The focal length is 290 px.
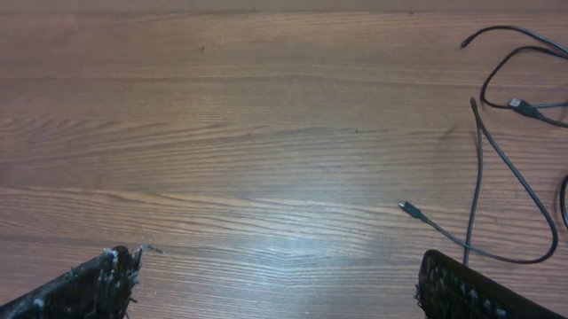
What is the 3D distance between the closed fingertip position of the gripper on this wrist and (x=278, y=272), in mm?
303

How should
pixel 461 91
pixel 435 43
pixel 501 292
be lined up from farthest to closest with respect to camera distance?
1. pixel 435 43
2. pixel 461 91
3. pixel 501 292

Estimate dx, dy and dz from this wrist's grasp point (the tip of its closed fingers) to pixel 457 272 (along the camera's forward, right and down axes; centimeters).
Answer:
(-1.9, 4.7, -0.4)

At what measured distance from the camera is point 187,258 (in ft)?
1.276

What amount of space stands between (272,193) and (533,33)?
54.0 centimetres

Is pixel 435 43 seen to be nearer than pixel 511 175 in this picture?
No

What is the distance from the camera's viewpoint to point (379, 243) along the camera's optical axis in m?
0.381

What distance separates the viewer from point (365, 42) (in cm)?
52.0

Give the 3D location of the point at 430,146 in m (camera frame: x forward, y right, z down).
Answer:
(0.432, 0.225, -0.017)

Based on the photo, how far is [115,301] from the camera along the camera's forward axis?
81 mm

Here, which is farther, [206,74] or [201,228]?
[206,74]

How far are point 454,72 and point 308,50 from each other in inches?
9.93

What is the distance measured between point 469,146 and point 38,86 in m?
0.745

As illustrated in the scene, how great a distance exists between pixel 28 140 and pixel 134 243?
10.89 inches

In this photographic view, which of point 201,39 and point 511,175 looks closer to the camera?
point 511,175

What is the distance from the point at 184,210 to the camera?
0.415 m

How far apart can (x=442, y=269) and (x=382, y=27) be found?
54.6 cm

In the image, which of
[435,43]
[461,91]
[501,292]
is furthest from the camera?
[435,43]

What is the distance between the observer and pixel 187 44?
54.4 centimetres

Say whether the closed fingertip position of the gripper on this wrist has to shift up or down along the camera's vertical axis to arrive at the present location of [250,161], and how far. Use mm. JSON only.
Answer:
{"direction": "up", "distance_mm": 29}

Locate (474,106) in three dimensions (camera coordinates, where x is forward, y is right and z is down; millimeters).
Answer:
(453, 306, -82)

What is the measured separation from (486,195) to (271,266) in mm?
314

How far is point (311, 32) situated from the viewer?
21.16 inches

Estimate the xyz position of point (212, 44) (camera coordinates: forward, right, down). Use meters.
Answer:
(0.540, -0.130, -0.214)

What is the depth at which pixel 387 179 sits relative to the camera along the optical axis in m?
0.416

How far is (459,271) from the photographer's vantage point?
7.5 centimetres

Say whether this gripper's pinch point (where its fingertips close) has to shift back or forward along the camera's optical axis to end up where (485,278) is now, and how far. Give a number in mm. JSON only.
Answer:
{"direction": "back", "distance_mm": 23}
